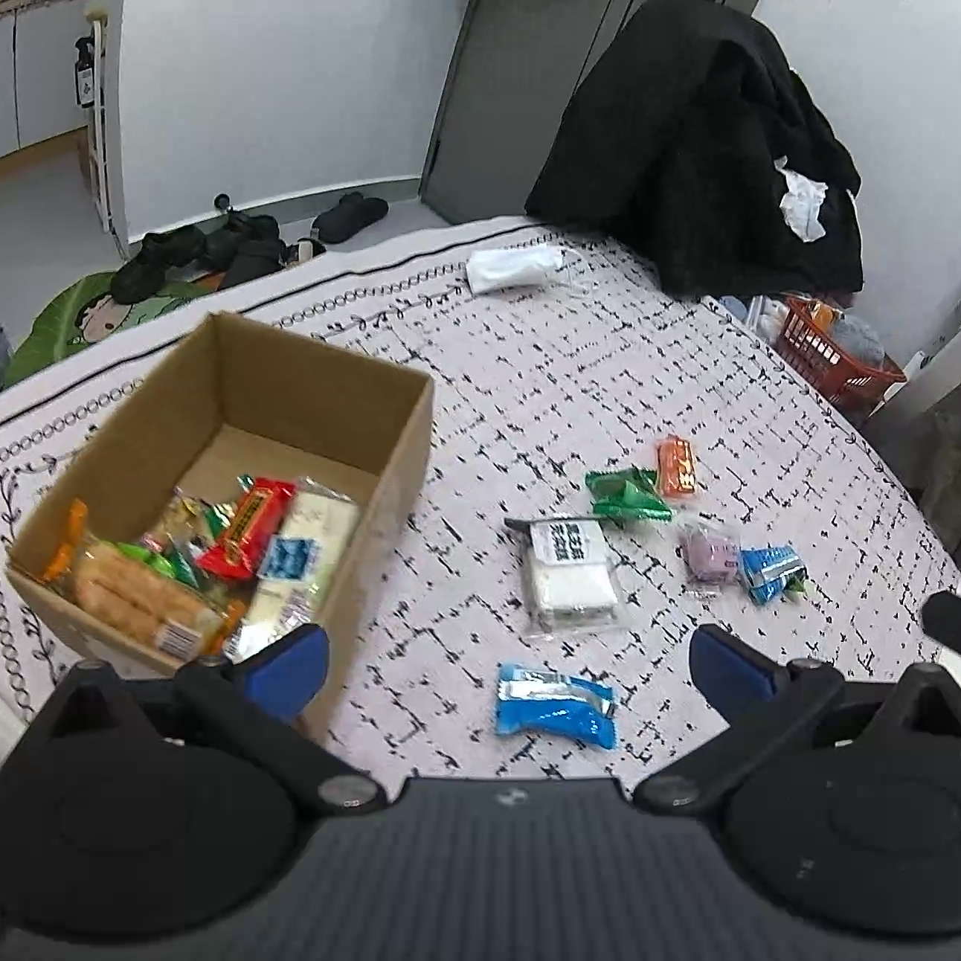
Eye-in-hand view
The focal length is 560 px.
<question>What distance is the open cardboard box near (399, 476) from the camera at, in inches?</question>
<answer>10.5 in</answer>
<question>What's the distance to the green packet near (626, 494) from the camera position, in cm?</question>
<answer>36.8 cm</answer>
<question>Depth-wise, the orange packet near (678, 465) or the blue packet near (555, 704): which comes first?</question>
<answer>the blue packet</answer>
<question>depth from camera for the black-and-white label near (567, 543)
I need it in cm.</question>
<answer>34.3 cm</answer>
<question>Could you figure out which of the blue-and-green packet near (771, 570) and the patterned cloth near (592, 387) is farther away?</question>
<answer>the patterned cloth</answer>
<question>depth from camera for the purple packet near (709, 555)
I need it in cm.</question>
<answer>36.2 cm</answer>
